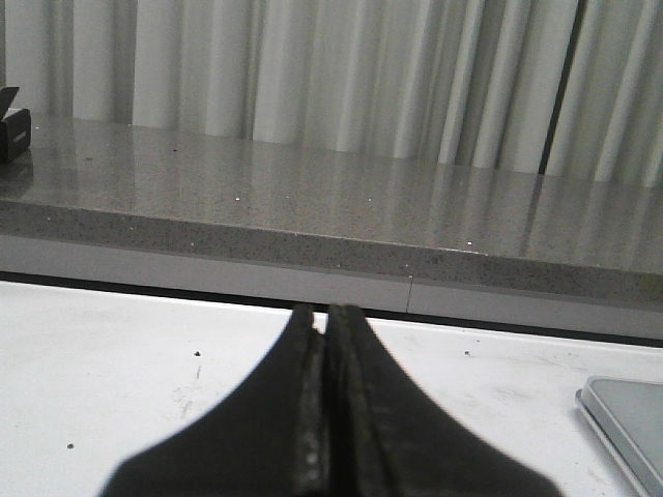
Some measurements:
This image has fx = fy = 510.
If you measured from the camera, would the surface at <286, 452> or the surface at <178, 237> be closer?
the surface at <286, 452>
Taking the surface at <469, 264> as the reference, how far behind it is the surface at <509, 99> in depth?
23.1 in
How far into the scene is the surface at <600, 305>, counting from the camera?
23.6 in
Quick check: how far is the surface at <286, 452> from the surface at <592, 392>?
17.9 in
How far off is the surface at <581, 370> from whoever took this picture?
21.3 in
